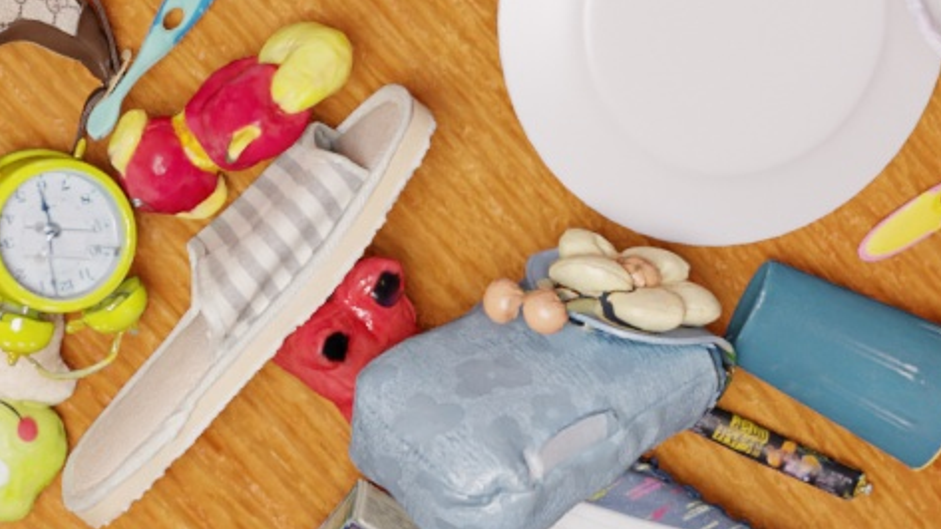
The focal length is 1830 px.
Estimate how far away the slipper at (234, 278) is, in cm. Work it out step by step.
Opposite edges: (421, 102), (61, 492)
True size across the line of sight ~ 26.4 cm
Size in pixels = sqrt((421 - 61)**2 + (492 - 102)**2) = 531 px
Depth = focal length * true size / size in pixels = 1830 * 26.4 / 531 = 91.0 cm
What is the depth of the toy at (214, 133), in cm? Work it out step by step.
Opposite edges: (119, 179), (353, 56)
True size across the line of sight ~ 13.1 cm
Size in pixels = sqrt((353 - 119)**2 + (179 - 56)**2) = 264 px
Depth = focal length * true size / size in pixels = 1830 * 13.1 / 264 = 90.8 cm
